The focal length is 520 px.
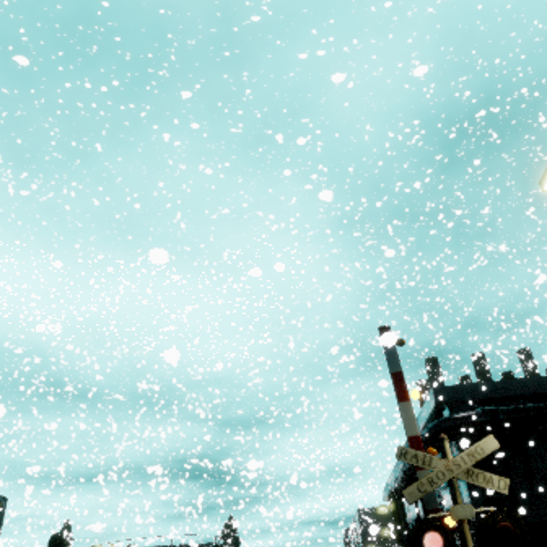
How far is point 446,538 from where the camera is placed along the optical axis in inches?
311

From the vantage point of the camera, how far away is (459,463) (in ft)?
28.4

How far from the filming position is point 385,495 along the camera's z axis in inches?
1512

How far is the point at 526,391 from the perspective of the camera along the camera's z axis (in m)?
21.3

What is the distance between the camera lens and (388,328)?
34.2 ft

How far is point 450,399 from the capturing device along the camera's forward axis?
845 inches

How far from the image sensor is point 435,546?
7.88 meters

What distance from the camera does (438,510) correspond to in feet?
27.5
